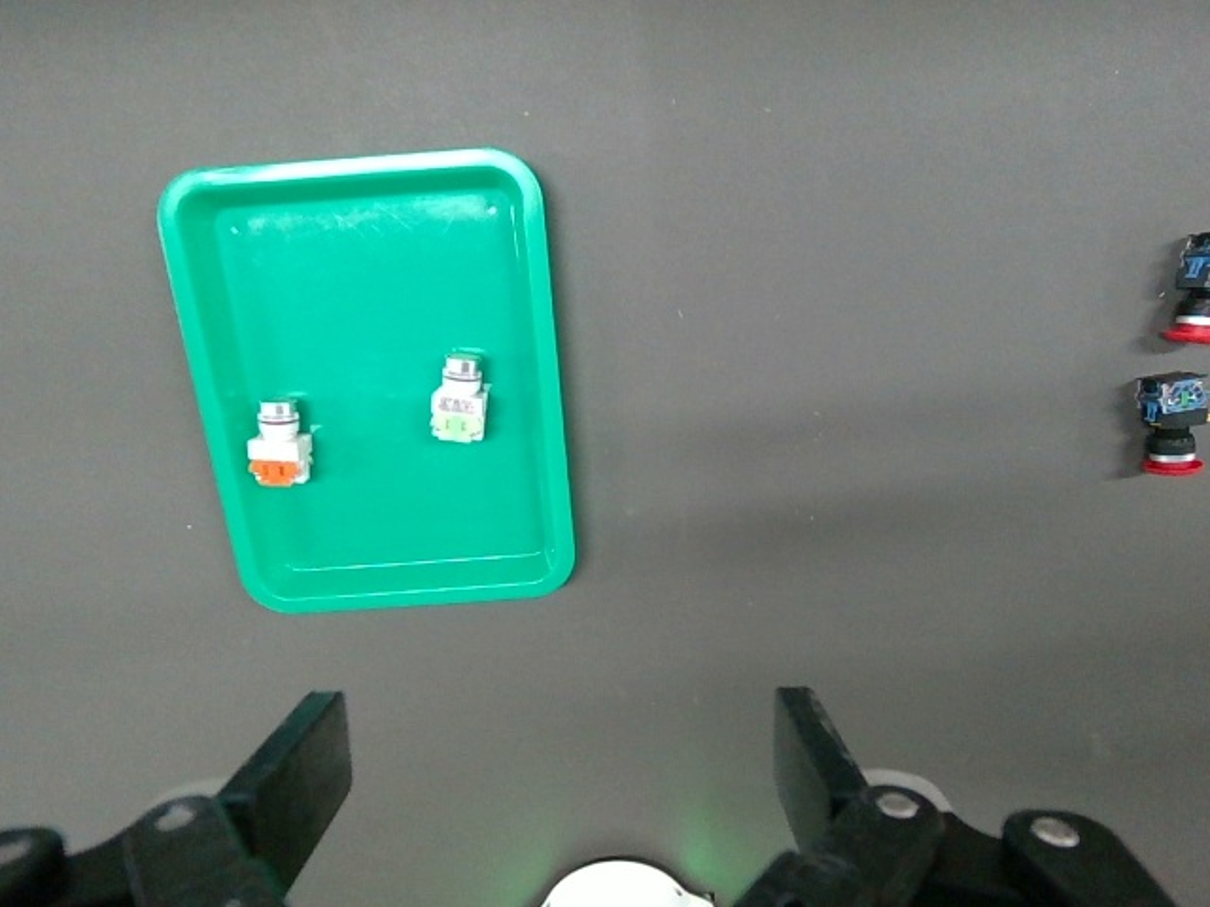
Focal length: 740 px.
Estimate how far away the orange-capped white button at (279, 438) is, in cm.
56.6
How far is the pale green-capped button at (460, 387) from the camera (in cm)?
54.9
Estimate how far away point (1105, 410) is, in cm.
57.4
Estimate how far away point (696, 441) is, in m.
0.576
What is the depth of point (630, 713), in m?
0.646
